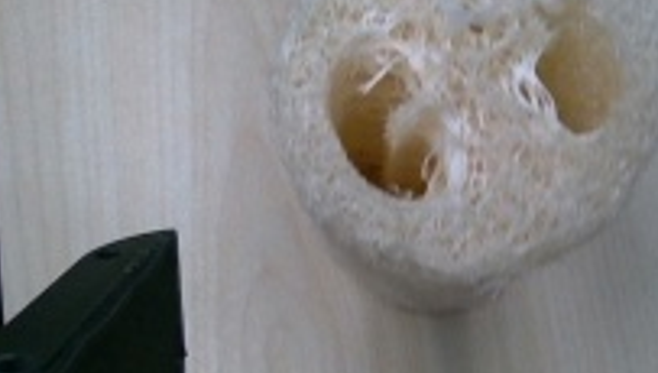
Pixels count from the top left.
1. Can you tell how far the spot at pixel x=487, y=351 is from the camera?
around 172 millimetres
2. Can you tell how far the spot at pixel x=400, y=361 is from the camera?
around 174 millimetres
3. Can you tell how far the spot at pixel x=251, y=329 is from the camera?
around 179 millimetres
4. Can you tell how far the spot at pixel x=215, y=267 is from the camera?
around 183 millimetres
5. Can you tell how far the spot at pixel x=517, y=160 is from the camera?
around 105 millimetres
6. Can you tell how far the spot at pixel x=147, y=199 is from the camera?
around 189 millimetres
